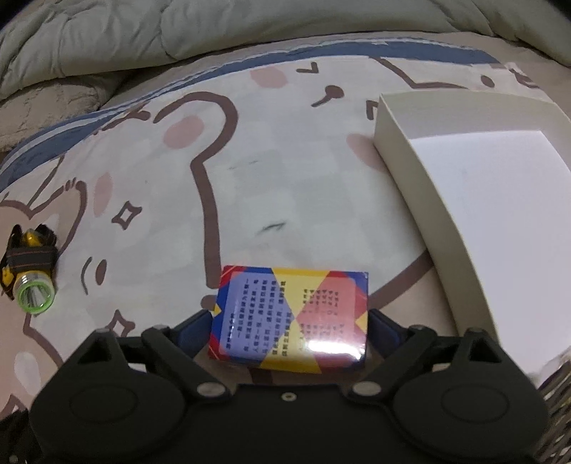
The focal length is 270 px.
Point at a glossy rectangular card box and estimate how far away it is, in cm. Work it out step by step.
Position in the image: (290, 317)
Opposite edges: (286, 371), (291, 269)
Apparent span = √((291 − 286)² + (371 − 269)²) = 102 px
Physical span ≈ 5.2 cm
Depth = focal length × physical span / apparent span = 270 × 5.2 / 102 = 13.8 cm
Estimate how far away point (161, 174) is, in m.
0.21
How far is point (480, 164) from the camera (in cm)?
18.7
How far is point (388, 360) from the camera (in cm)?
6.8
